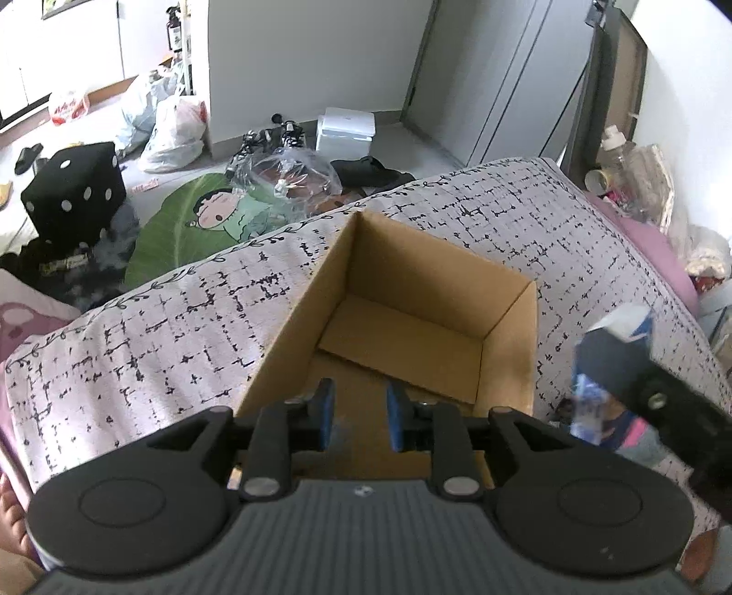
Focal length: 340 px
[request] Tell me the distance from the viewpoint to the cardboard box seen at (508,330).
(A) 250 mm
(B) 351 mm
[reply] A
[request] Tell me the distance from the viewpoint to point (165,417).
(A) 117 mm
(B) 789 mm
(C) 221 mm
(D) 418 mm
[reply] C
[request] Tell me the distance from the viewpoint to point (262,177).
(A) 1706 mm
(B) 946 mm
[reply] B
